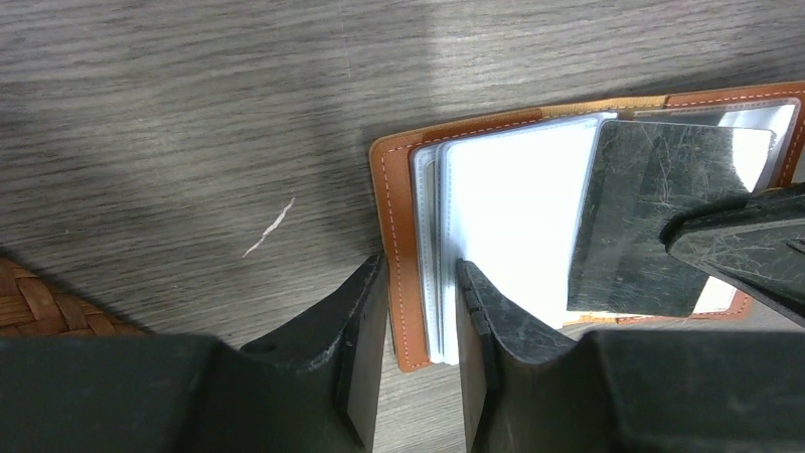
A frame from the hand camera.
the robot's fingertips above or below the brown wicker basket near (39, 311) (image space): above
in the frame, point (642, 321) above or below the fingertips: below
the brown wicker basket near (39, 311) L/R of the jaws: left
